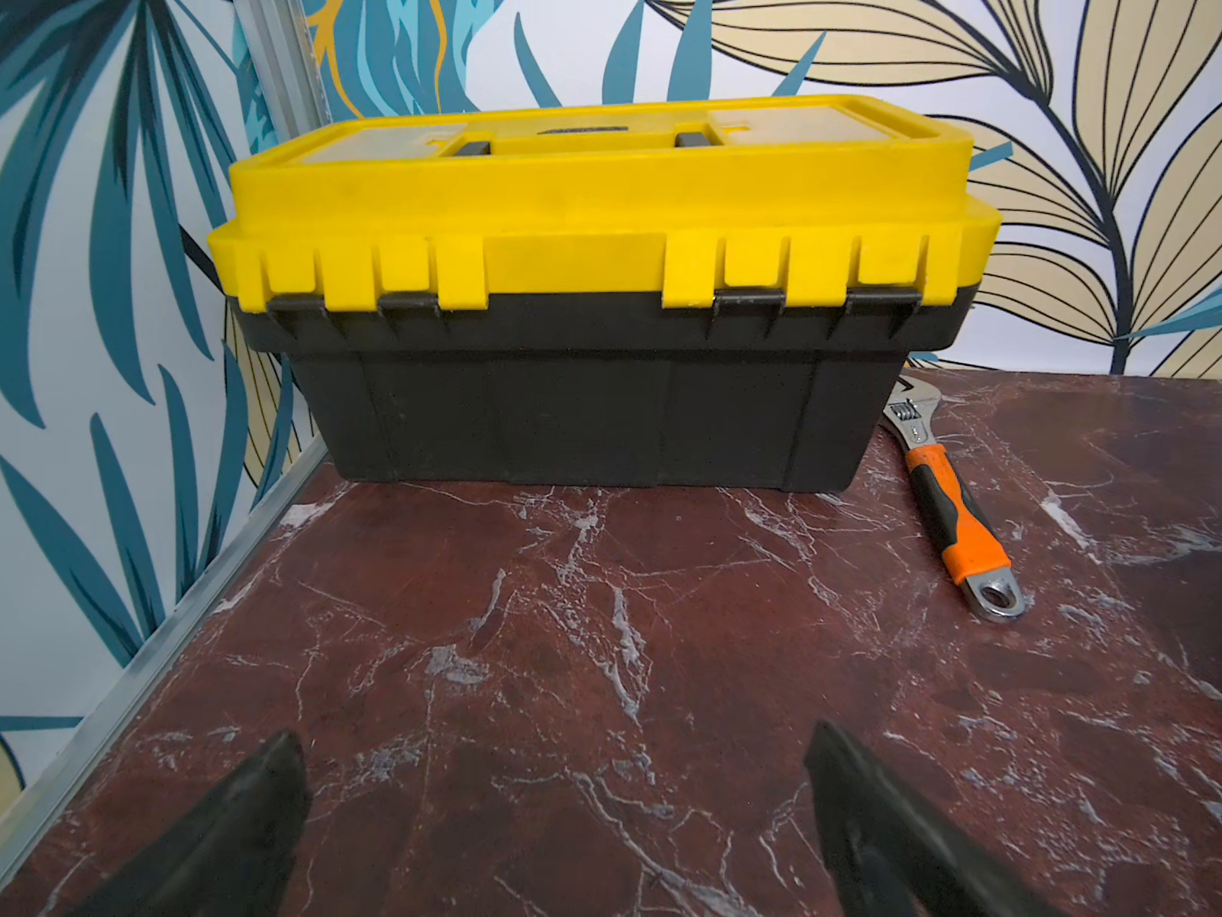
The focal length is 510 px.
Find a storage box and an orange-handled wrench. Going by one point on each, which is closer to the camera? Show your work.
Storage box: pixel (621, 294), depth ≈ 23.3 cm
Orange-handled wrench: pixel (962, 536), depth ≈ 27.1 cm
Depths: 23.3 < 27.1
Closer to the camera: storage box
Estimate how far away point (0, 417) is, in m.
0.24
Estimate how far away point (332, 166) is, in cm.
22.9
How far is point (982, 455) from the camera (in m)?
0.34
